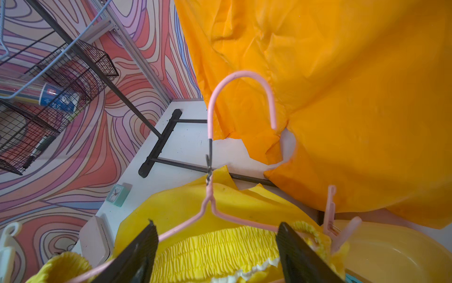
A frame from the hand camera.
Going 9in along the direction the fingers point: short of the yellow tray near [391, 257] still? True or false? false
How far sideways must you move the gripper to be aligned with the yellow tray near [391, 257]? right by 11.3in
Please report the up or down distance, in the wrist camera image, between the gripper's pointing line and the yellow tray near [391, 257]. down by 7.5in
